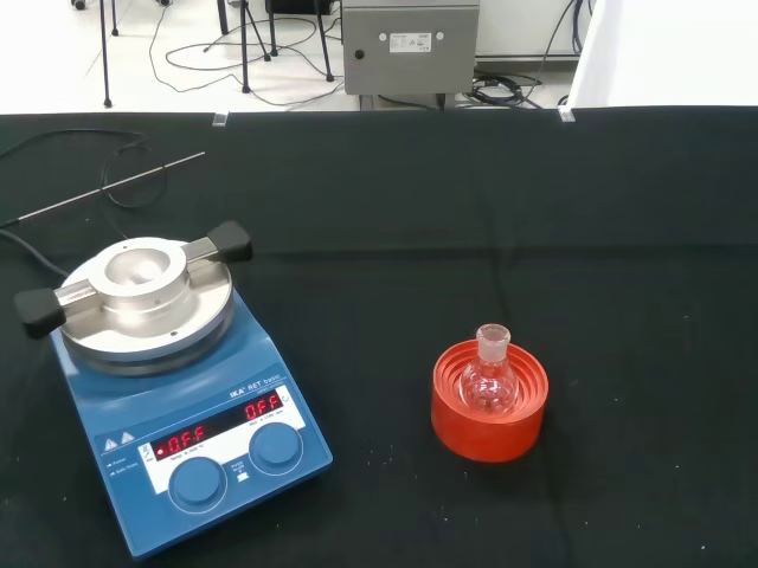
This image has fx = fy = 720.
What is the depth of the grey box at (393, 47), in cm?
232.5
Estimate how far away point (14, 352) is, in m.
0.682
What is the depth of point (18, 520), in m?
0.550
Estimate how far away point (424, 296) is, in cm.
74.8
